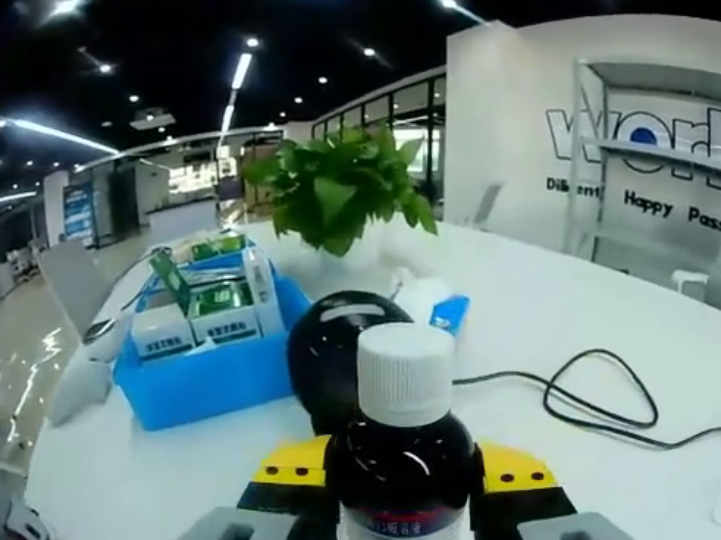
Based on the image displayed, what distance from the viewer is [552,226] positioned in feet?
7.303

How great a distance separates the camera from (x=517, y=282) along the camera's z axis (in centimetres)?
55.1

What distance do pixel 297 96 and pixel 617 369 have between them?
608.6 cm

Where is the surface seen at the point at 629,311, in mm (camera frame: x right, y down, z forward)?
(465, 66, 391)

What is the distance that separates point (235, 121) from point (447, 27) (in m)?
4.955

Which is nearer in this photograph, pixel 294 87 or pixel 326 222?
pixel 326 222

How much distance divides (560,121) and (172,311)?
9.038ft

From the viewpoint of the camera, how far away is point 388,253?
781mm

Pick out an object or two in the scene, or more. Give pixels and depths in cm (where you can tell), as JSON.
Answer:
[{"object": "blue bin", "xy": [204, 349], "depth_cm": 25.5}, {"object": "potted plant", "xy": [344, 188], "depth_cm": 49.6}, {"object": "dark medicine bottle", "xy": [406, 496], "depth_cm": 7.1}, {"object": "black round scanner", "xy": [328, 349], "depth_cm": 17.3}, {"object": "black cable", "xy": [623, 433]}]

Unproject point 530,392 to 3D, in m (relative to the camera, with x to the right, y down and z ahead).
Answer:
(0.171, 0.125, 0.265)

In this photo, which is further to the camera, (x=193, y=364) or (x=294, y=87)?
(x=294, y=87)

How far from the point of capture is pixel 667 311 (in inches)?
14.39

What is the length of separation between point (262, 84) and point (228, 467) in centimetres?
545.4

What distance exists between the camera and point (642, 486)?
120 millimetres

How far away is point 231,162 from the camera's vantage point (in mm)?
5726

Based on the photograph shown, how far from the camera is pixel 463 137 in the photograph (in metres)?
2.875

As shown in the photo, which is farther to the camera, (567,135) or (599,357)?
(567,135)

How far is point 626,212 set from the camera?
1612mm
